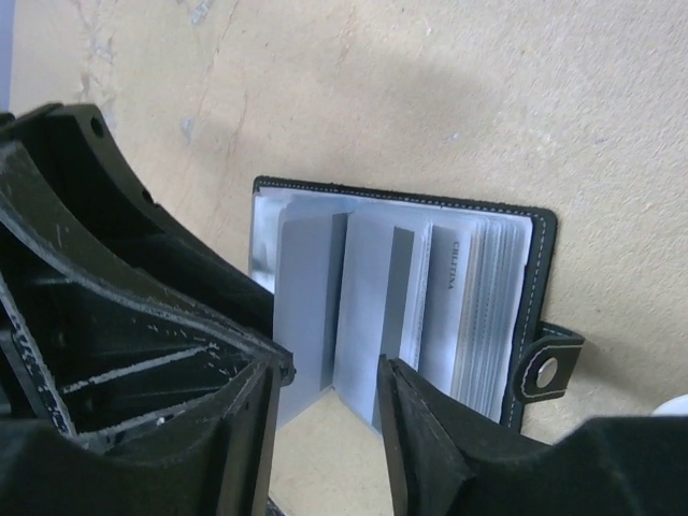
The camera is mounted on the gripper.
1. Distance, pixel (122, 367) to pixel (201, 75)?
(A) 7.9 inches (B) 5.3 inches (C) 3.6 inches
A
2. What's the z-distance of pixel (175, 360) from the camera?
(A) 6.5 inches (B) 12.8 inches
A
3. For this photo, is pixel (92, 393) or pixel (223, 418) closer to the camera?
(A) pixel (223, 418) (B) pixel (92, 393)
A
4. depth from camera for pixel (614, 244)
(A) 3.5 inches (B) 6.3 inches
B
